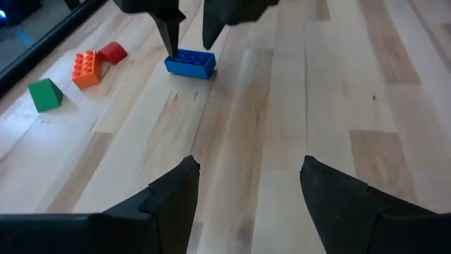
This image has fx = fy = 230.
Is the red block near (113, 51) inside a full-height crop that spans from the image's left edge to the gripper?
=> yes
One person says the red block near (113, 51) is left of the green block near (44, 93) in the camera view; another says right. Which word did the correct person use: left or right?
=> right
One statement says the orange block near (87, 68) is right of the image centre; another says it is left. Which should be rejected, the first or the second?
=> the first
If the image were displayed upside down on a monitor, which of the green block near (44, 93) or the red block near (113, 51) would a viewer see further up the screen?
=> the green block
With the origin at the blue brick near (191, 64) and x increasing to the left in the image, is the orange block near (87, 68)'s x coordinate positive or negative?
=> positive
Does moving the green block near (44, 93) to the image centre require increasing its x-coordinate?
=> yes
